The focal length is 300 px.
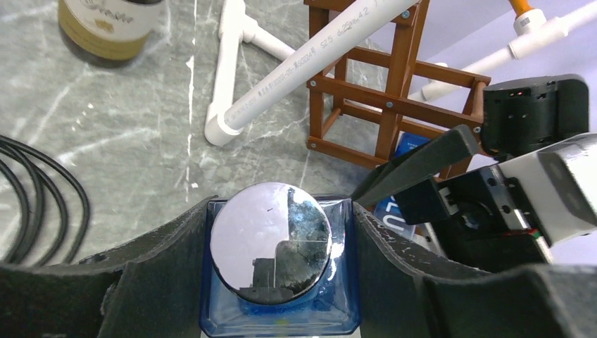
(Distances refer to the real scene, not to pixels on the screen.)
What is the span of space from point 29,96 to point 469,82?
0.516 m

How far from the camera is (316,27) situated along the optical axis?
36.7cm

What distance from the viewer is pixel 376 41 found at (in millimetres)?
783

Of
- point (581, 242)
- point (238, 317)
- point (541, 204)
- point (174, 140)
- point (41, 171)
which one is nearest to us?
point (238, 317)

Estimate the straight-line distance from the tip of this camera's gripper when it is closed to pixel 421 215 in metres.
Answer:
0.154

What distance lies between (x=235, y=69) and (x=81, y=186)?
0.767 ft

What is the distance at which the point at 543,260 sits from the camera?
187 millimetres

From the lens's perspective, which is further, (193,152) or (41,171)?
(193,152)

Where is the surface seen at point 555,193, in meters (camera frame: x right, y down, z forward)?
(0.148, 0.013, 0.172)

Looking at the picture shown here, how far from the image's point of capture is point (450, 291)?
5.0 centimetres

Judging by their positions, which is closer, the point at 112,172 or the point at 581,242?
the point at 112,172

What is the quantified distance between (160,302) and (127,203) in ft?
0.808

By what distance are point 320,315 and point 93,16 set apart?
0.295 meters

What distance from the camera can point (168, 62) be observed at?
1.216ft

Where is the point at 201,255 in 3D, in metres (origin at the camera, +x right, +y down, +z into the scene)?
(-0.037, 0.032, 0.116)

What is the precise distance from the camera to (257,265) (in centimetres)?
10.3

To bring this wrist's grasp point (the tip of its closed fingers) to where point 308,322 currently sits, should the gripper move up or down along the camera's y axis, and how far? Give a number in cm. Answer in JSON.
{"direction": "down", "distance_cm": 3.8}

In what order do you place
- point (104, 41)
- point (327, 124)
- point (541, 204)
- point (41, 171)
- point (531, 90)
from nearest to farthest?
point (541, 204) < point (531, 90) < point (41, 171) < point (104, 41) < point (327, 124)

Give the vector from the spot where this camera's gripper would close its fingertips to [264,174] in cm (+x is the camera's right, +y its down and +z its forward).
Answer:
(-3.9, -1.2, 26.5)

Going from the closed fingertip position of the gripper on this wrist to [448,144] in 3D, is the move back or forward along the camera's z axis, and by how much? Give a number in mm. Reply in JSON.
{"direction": "forward", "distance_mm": 50}

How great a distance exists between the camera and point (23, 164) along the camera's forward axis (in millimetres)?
244

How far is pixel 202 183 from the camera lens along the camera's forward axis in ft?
1.151

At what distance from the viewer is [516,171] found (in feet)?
0.626

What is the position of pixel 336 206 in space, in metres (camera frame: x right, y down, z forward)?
(0.016, 0.015, 0.129)

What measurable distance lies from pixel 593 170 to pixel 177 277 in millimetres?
198

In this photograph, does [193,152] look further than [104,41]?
Yes

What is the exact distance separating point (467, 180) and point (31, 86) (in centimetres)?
37.7
